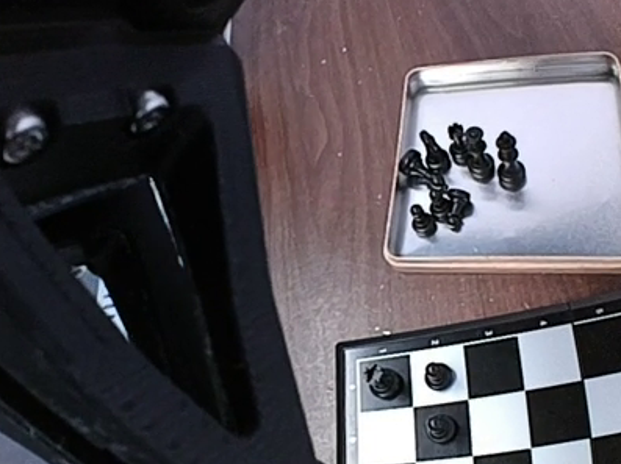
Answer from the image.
Quick one: the spot at (x=416, y=41) or the spot at (x=529, y=356), which is farther out from the camera?
1. the spot at (x=416, y=41) 2. the spot at (x=529, y=356)
1
From the camera, how far is the spot at (x=446, y=107)?
1. 716 mm 2. 389 mm
2
What's the distance from my viewpoint to the spot at (x=592, y=233)?
1. 298 mm 2. 169 mm
1
What is the distance between the camera and the spot at (x=247, y=424)?
1. 19 mm 2. 73 mm 3. 37 mm
2
The spot at (x=434, y=14) vs the spot at (x=585, y=330): how much deeper into the scene is the first?
1. 185 mm 2. 87 mm
1
